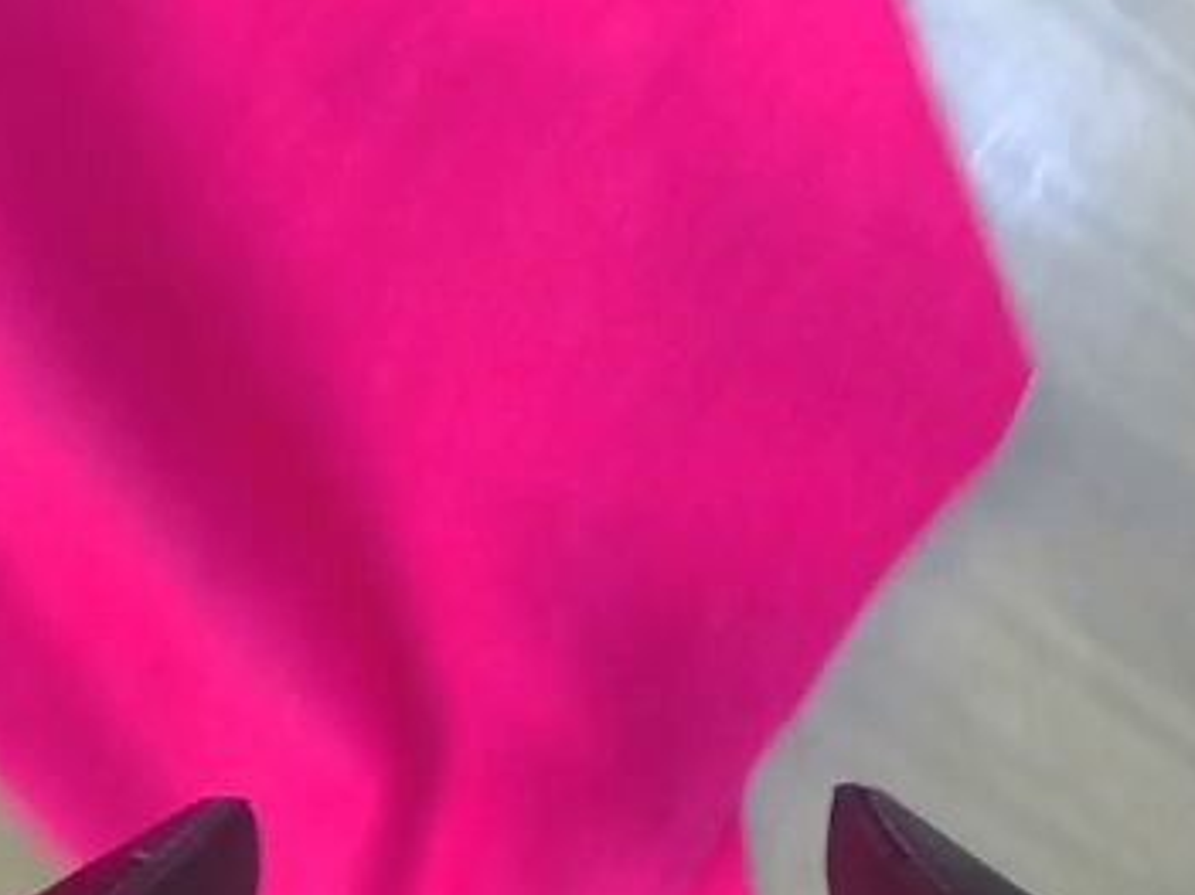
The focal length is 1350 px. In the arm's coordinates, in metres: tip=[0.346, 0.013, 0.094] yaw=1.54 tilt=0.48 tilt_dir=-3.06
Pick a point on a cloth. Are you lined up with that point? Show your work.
Cloth: pixel (342, 318)
Spot straight below the gripper: (578, 604)
Error right in the picture ≈ -0.034 m
Error up in the picture ≈ 0.045 m
Picture right, in the arm's axes = (cos(yaw), sin(yaw)) = (cos(1.54), sin(1.54)) = (0.031, 1.000)
Picture up, in the arm's axes = (-sin(yaw), cos(yaw)) = (-1.000, 0.031)
Move = error right · picture right + error up · picture up = -0.034 · (0.031, 1.000) + 0.045 · (-1.000, 0.031) = (-0.046, -0.033) m
New position = tip + move = (0.346, 0.013) + (-0.046, -0.033) = (0.300, -0.020) m
Distance to move = √((-0.046)² + (-0.033)²) = 0.057 m
Lined up (within 0.02 m)? 0.057 ≥ 0.02, so no
